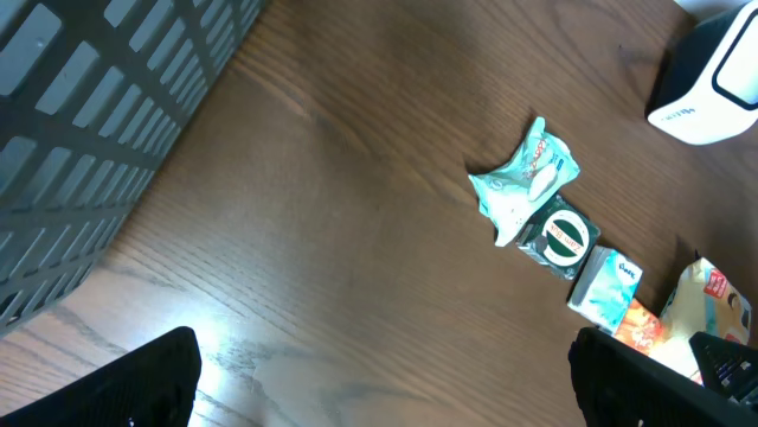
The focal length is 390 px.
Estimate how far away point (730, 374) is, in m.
0.32
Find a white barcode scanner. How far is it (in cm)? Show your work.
Location: (704, 110)
Edge pixels: (702, 23), (702, 144)
Apparent span = 144 - 23 = 121 px
Actual span ≈ 13.0 cm
Depth = focal length · actual span / apparent span = 390 · 13.0 / 121 = 41.9 cm
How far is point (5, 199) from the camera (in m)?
0.15
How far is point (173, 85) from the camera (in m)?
0.24
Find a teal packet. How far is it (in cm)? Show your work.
Location: (519, 185)
Edge pixels: (483, 214), (564, 144)
Apparent span = √((564 - 483)² + (214 - 144)²) = 107 px
Actual span ≈ 10.9 cm
Depth = focal length · actual span / apparent span = 390 · 10.9 / 107 = 39.7 cm
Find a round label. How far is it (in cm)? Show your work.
Location: (564, 230)
Edge pixels: (564, 210), (564, 266)
Apparent span = 266 - 210 = 56 px
Actual span ≈ 5.6 cm
Depth = focal length · actual span / apparent span = 390 · 5.6 / 56 = 39.0 cm
